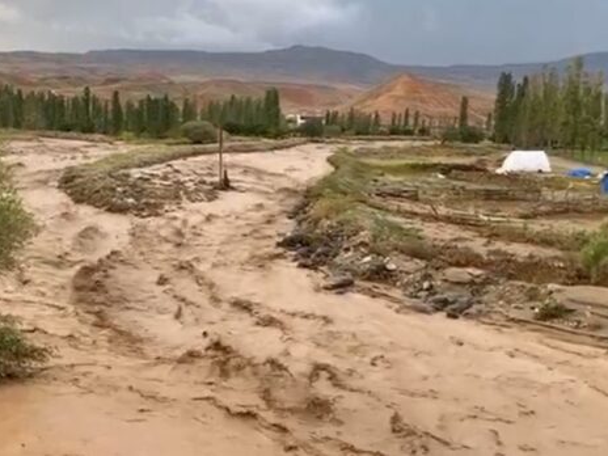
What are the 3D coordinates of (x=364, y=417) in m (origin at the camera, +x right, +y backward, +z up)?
(0.86, -15.03, -2.69)

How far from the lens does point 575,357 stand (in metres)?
18.7

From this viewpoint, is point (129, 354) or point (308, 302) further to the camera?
point (308, 302)

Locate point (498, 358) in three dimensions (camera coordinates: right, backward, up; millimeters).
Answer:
(3360, -18393, -2255)

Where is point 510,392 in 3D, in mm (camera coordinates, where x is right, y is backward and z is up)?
(3230, -16682, -2578)

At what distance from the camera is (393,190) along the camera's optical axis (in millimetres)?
43330

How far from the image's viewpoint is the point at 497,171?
62707 millimetres

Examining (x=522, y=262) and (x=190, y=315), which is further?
(x=522, y=262)

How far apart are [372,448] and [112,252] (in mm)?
15158

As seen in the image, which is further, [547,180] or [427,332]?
[547,180]

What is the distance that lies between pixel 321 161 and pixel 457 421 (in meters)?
45.2

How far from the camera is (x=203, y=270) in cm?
2568

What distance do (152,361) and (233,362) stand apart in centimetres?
135

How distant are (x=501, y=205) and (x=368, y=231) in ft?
48.9

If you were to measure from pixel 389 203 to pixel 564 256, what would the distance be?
11841mm

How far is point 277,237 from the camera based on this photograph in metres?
30.5

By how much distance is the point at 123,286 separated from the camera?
23437mm

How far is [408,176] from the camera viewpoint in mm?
54333

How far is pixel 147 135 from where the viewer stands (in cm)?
7932

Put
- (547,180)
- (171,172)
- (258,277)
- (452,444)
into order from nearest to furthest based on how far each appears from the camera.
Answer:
1. (452,444)
2. (258,277)
3. (171,172)
4. (547,180)

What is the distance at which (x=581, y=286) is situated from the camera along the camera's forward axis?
74.3 feet

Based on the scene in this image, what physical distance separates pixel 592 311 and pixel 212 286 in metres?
8.25

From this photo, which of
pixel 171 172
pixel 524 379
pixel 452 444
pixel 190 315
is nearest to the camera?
pixel 452 444
